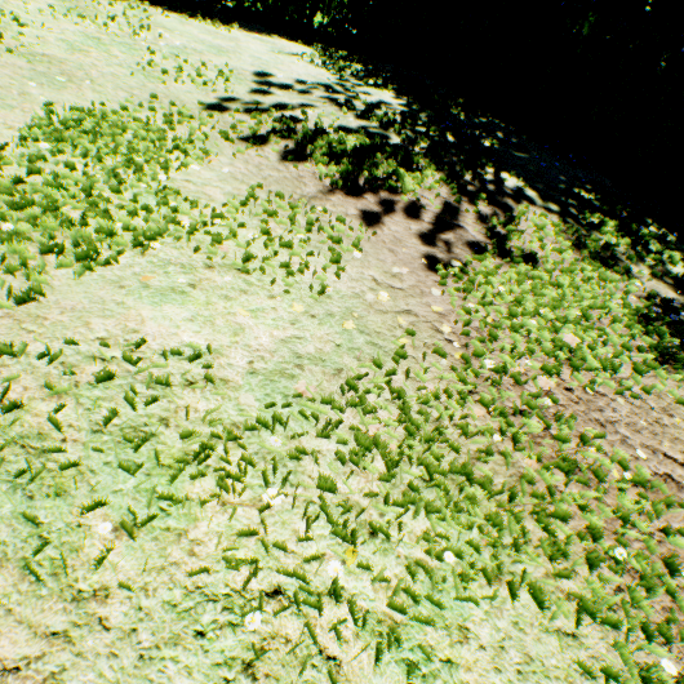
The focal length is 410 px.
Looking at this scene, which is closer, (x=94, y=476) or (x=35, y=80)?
(x=94, y=476)

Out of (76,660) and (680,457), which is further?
(680,457)

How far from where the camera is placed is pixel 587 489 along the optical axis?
2.57 m

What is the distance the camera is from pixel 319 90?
798 cm

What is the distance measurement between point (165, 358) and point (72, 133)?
364 cm

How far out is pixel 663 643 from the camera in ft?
6.54

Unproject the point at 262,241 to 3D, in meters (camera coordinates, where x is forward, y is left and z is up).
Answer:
(3.77, 0.72, 0.90)

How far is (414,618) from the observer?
1822 mm

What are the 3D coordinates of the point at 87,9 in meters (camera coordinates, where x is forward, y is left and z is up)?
(8.35, 5.00, 6.51)

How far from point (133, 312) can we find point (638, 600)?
3.29 meters

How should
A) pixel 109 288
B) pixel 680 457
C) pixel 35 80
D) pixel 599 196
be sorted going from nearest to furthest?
pixel 109 288 < pixel 680 457 < pixel 35 80 < pixel 599 196

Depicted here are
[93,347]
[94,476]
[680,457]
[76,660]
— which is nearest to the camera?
[76,660]

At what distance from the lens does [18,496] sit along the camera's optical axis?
1770 millimetres

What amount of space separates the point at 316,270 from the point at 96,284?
168 centimetres

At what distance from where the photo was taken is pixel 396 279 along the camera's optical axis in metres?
3.78

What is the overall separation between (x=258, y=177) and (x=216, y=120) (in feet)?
5.93

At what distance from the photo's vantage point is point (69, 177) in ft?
12.3

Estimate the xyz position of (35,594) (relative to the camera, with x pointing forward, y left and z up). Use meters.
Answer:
(1.56, 1.18, -0.98)

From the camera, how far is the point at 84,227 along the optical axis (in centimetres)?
332

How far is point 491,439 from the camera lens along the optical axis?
268cm

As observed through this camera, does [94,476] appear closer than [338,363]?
Yes

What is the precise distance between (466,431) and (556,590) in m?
0.94

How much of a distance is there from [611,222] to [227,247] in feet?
19.0
